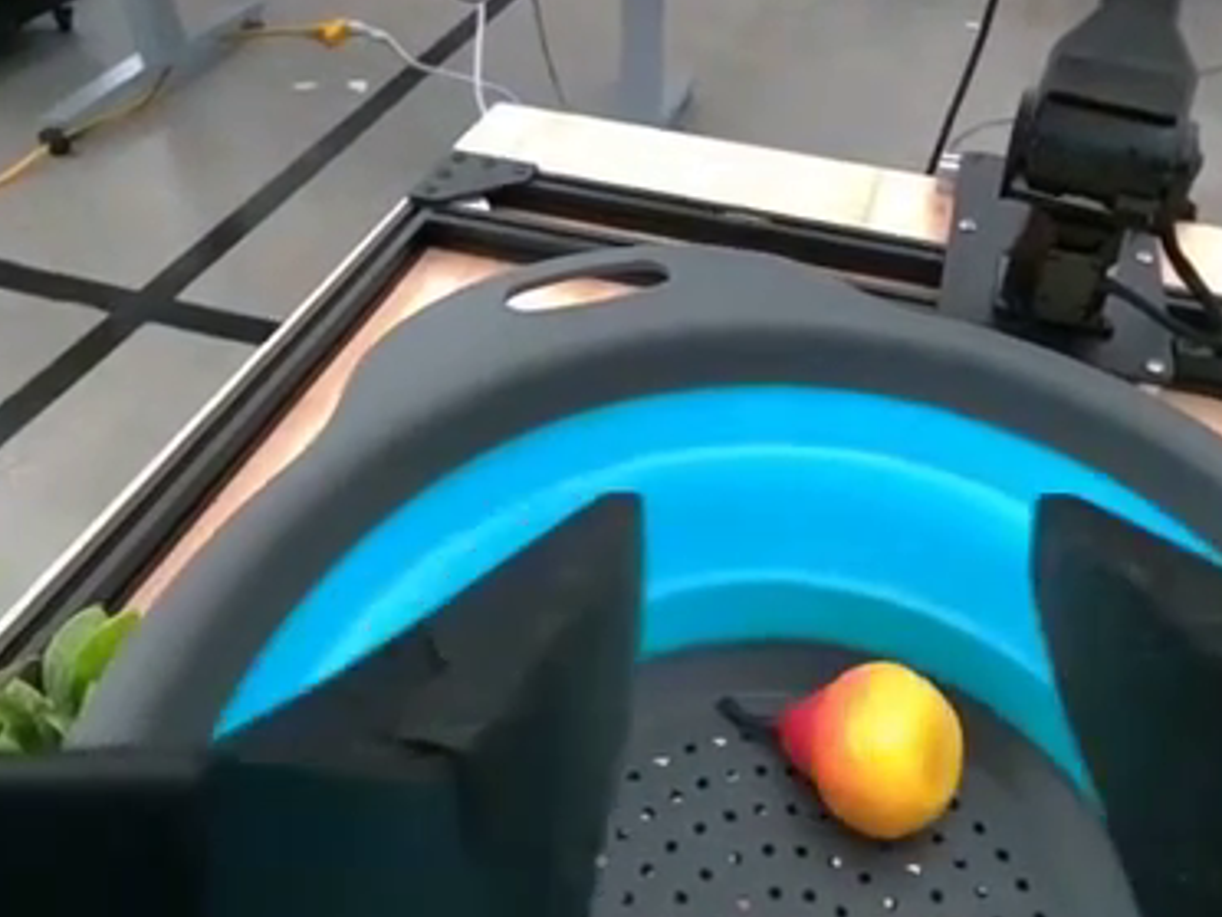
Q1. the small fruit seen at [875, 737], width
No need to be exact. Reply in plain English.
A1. In reality, the small fruit seen at [875, 737] is 30 mm wide.

